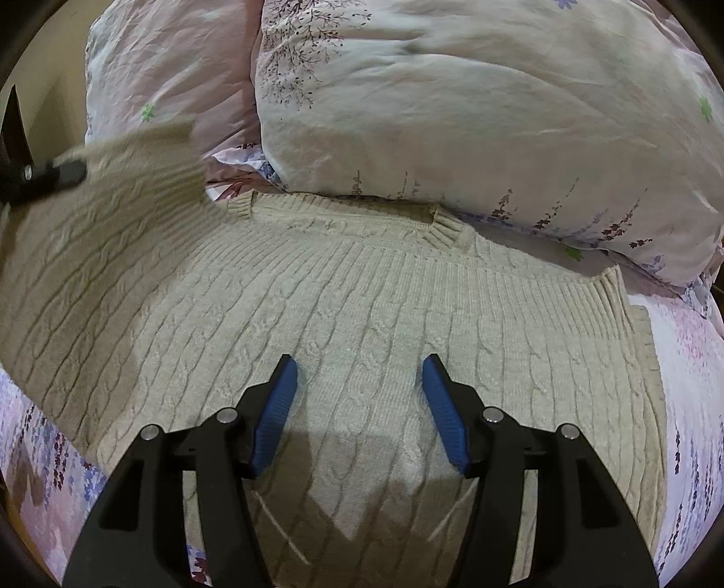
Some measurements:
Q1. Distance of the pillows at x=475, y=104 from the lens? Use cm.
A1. It's roughly 12.7 cm from the lens.

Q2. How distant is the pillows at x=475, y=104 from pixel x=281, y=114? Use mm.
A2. It's about 151 mm.

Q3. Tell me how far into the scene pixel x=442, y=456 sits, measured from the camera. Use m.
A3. Roughly 0.089 m from the viewpoint.

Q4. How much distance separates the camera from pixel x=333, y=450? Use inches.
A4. Somewhere near 3.6 in.

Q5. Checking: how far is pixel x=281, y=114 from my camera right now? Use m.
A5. Somewhere near 0.187 m.

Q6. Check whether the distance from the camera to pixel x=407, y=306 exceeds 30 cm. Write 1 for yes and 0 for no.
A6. 0

